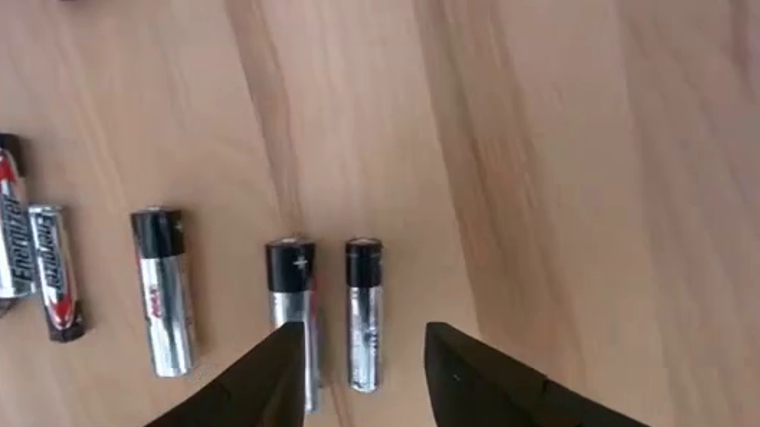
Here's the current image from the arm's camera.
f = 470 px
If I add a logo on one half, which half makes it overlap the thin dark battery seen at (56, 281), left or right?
left
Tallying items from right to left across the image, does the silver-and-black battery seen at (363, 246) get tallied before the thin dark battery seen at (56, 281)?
yes
